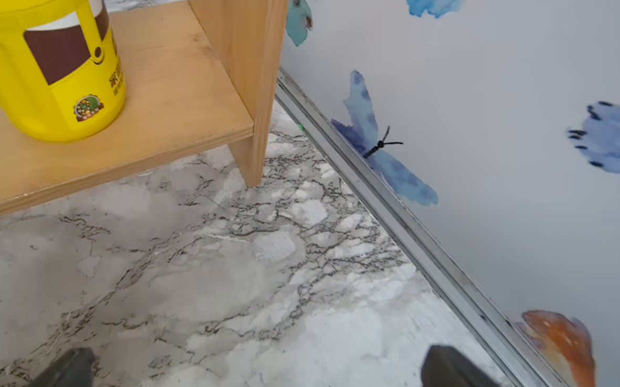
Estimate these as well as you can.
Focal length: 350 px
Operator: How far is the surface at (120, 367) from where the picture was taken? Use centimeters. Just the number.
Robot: 21.2
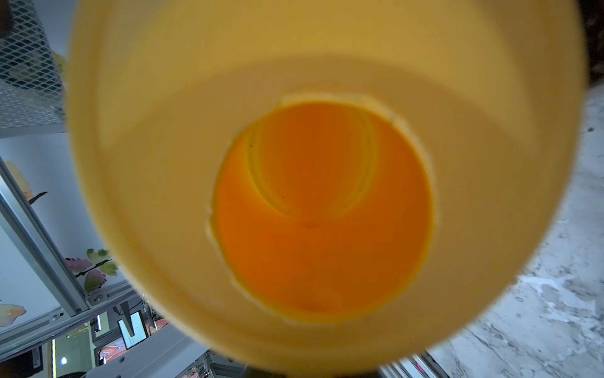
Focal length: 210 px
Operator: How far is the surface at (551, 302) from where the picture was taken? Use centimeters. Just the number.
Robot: 18.4
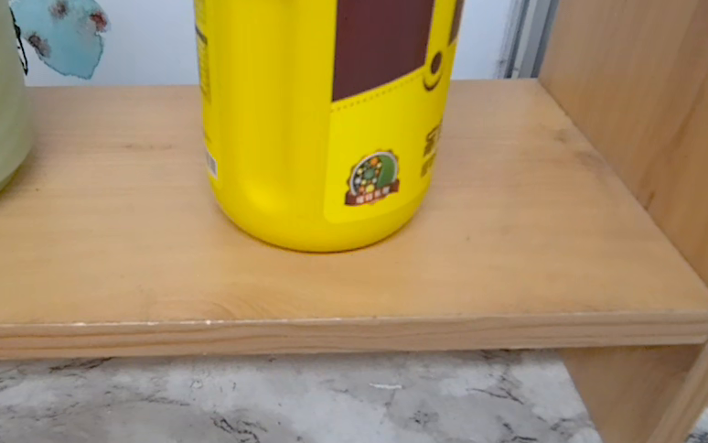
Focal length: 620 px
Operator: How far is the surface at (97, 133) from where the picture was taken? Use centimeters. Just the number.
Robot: 23.2
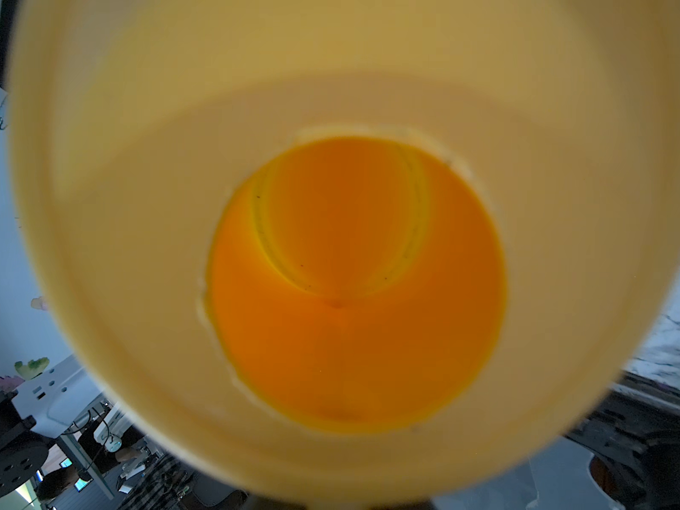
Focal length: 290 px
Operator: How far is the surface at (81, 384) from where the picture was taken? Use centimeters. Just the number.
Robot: 34.8
